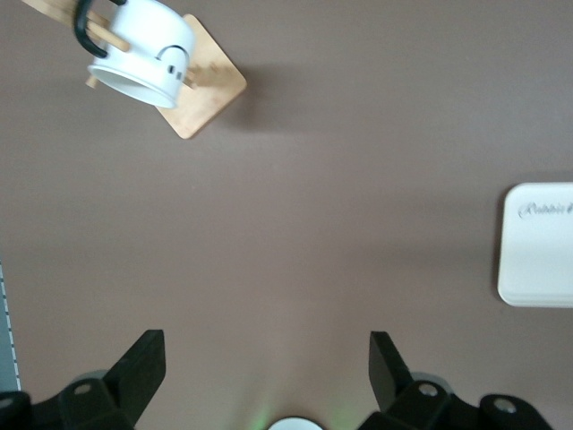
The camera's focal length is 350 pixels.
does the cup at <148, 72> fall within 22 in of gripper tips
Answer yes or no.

Yes.

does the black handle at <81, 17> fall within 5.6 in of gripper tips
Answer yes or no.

No.

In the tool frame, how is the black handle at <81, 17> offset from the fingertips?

7.4 in to the left, 9.4 in up, 7.3 in forward.

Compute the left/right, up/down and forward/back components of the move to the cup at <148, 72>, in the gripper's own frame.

5.4 in to the left, 7.7 in up, 8.3 in forward.

